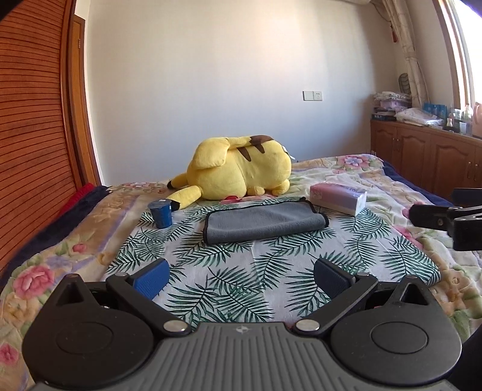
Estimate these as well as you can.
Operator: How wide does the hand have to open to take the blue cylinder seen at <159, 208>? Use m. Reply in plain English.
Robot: The width across the blue cylinder seen at <159, 208> works out to 0.053 meters.
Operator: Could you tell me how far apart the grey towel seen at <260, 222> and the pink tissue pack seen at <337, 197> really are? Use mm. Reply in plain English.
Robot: The actual distance between the grey towel seen at <260, 222> and the pink tissue pack seen at <337, 197> is close to 226 millimeters.
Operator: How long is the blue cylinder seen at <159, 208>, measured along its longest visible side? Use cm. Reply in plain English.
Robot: Taking its longest dimension, the blue cylinder seen at <159, 208> measures about 7.7 centimeters.
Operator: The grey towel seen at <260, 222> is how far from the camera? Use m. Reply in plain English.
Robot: The z-distance from the camera to the grey towel seen at <260, 222> is 0.553 meters.
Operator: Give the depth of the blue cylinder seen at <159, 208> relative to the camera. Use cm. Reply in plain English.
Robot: The blue cylinder seen at <159, 208> is at a depth of 56.0 centimeters.
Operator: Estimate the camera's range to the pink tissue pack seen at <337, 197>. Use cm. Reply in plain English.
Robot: In camera coordinates, the pink tissue pack seen at <337, 197> has a depth of 57.6 centimeters.
